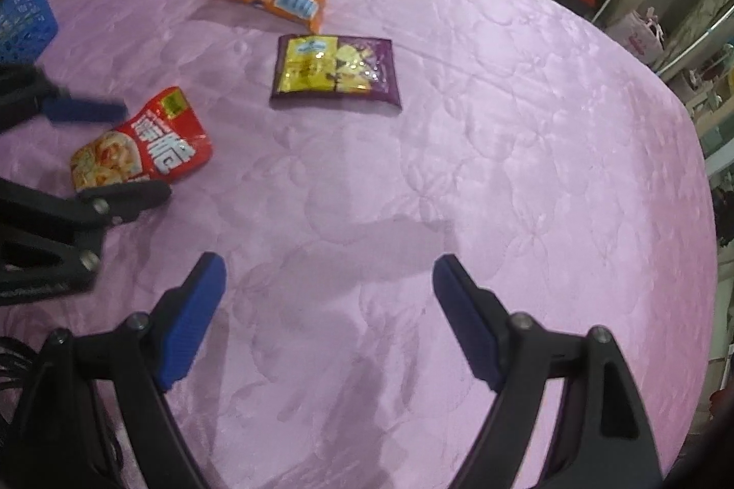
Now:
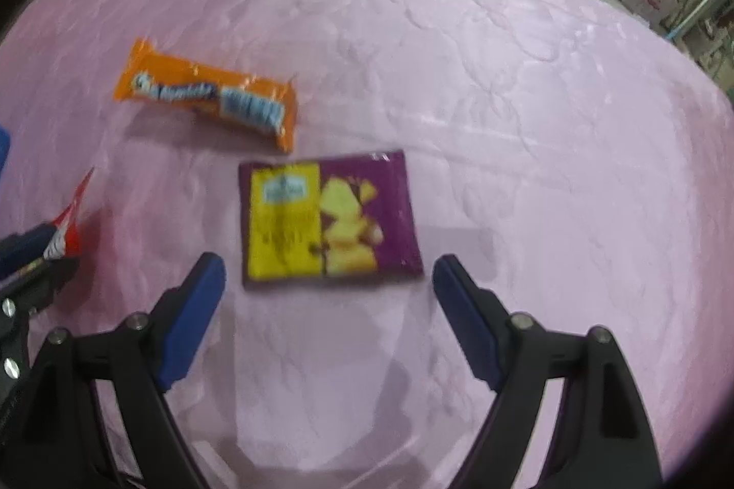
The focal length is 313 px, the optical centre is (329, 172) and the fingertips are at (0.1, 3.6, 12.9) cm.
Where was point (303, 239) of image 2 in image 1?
[323, 70]
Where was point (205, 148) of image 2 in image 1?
[254, 29]
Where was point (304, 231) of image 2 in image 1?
[324, 66]
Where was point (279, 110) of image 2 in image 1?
[315, 6]
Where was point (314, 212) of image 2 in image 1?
[331, 59]
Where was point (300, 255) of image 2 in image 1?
[320, 78]
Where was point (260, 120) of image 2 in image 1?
[301, 10]
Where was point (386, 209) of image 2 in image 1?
[378, 63]
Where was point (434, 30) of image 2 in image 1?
out of view
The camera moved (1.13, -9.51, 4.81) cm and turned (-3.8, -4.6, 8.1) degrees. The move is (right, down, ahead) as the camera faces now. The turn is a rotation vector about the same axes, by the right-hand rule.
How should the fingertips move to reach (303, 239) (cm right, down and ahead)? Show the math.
Same point in image 1: (323, 70)
Lens distortion: small
With the camera's turn undone = (323, 70) rotated by (3.8, 4.6, -8.1) degrees = (332, 47)
Shift in y = 47 - 239 = -192 px
Pixels from centre = 47 - 172 = -125 px
Depth = (focal length * move down - pixels from centre * move ahead) / shift = (313 * (-9.51) - (-125) * 4.81) / (-192) = (-2976.63 - (-601.25)) / (-192) = -2375.38 / (-192) = 12.4 cm
Right of the camera = (x - centre x) * depth / focal length = (303 - 329) * 12.4 / 313 = -1.0 cm
Down from the camera = (y - centre y) * depth / focal length = (239 - 172) * 12.4 / 313 = 2.7 cm
From the fingertips = (right, down, depth) - fingertips = (-1.0, 2.7, 12.4) - (0.1, 3.6, 12.9) = (-1.1, -0.9, -0.5) cm
Would closing now pinch that exact spot? maybe
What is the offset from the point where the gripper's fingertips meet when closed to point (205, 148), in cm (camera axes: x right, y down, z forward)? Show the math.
Same point in image 1: (254, 29)
Lens distortion: too large to triangulate
Estimated depth: about 14.9 cm
Right of the camera: about -6.3 cm
Down from the camera: about -1.2 cm
From the fingertips = (right, down, depth) - fingertips = (-6.3, -1.2, 14.9) - (0.1, 3.6, 12.9) = (-6.4, -4.8, 2.0) cm
Would closing now pinch that exact spot? no
